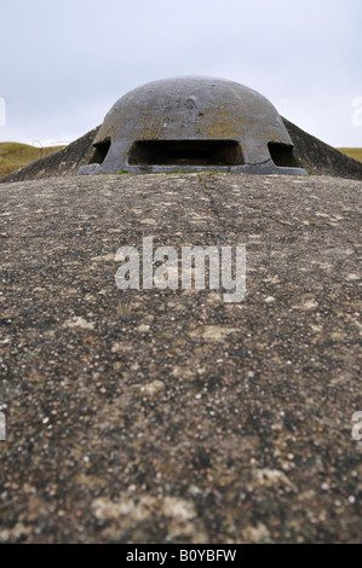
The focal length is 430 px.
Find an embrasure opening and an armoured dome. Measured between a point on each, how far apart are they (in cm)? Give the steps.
Embrasure opening: pixel (185, 152), depth ≈ 425.0 cm
Armoured dome: pixel (193, 131), depth ≈ 378.8 cm
Difference in the image plane ≈ 7.8 cm
Depth difference = 425.0 − 378.8 = 46.2 cm
Straight-line distance = √(difference in the image plane² + depth difference²) = √(7.8² + 46.2²) = 46.9 cm
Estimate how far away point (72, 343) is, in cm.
158.9
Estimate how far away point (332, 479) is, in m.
1.286
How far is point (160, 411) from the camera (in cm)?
140.3
